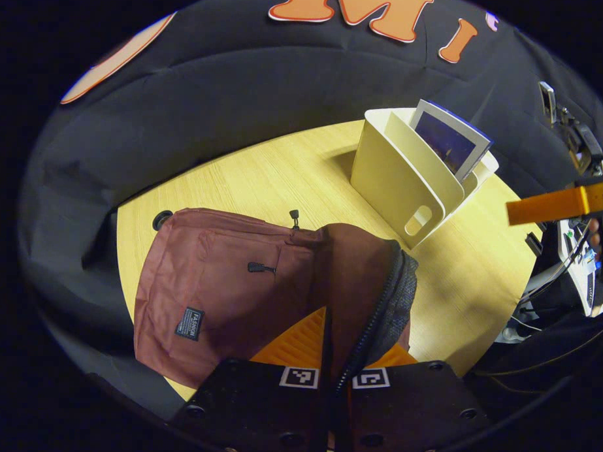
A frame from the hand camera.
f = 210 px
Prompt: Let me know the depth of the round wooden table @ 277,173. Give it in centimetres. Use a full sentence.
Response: From where the picture was taken, the round wooden table @ 277,173 is about 47.1 centimetres away.

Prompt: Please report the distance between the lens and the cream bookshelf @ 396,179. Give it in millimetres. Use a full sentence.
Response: The cream bookshelf @ 396,179 has a depth from the camera of 326 millimetres.

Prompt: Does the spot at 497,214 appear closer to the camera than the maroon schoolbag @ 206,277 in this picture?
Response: No.

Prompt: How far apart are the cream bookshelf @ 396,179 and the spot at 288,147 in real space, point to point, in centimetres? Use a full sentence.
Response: In the real scene, the cream bookshelf @ 396,179 and the spot at 288,147 are separated by 30.8 centimetres, point to point.

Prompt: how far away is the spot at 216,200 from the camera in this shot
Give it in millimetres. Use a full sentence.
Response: From the viewpoint of this photo, the spot at 216,200 is 428 millimetres away.

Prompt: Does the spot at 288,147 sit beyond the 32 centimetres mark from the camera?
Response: Yes.

